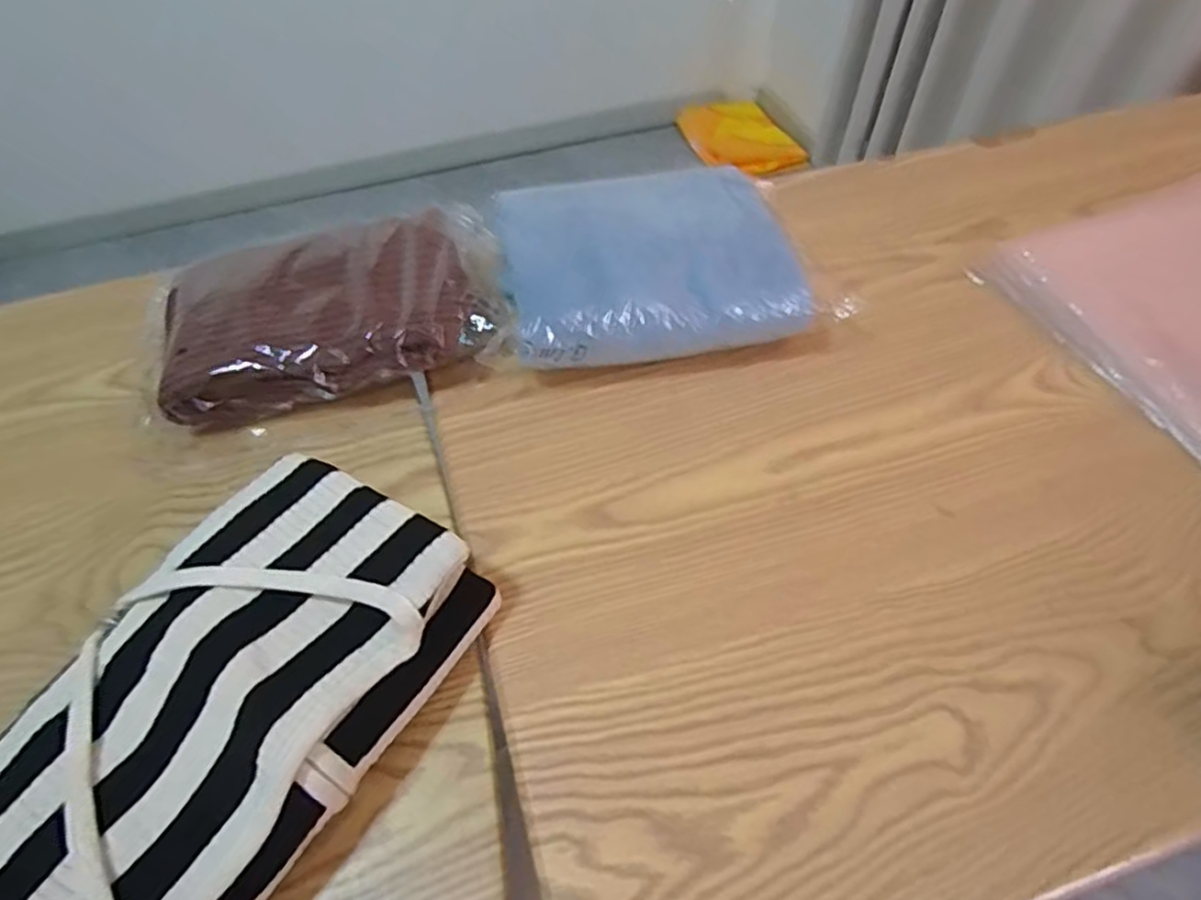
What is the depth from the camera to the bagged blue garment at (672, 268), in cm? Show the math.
Opposite edges: (503, 289), (796, 250)
Actual size across the line of sight ~ 23.2 cm
Apparent size = sqrt((796 - 503)**2 + (289 - 250)**2) = 296 px
Focal length ~ 700 px
Distance = focal length * actual size / apparent size = 700 * 23.2 / 296 = 54.9 cm
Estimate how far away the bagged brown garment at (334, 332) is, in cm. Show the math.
Opposite edges: (160, 361), (498, 267)
Actual size across the line of sight ~ 27.2 cm
Apparent size = sqrt((498 - 160)**2 + (361 - 267)**2) = 351 px
Distance = focal length * actual size / apparent size = 700 * 27.2 / 351 = 54.2 cm
